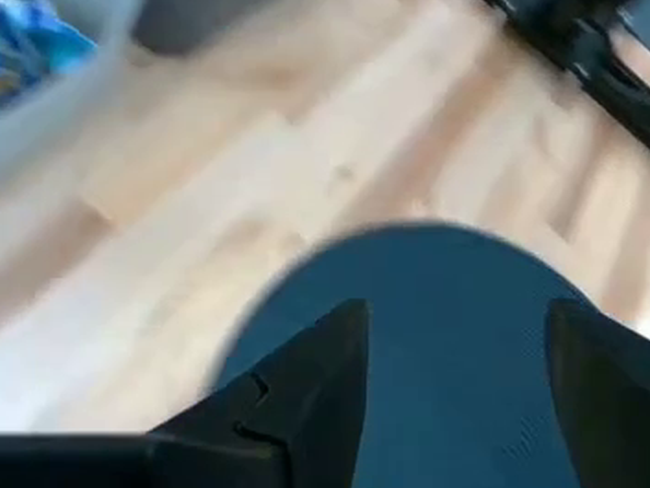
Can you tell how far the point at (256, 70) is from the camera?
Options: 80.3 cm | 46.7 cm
46.7 cm
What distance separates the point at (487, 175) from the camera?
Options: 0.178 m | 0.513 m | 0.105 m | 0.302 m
0.513 m
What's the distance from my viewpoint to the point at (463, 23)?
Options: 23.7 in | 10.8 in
23.7 in
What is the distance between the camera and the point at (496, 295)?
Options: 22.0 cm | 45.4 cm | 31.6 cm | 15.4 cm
45.4 cm
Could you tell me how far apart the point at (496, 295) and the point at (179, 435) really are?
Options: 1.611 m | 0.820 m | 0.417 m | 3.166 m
0.417 m
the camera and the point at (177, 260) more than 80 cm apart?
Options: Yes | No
No
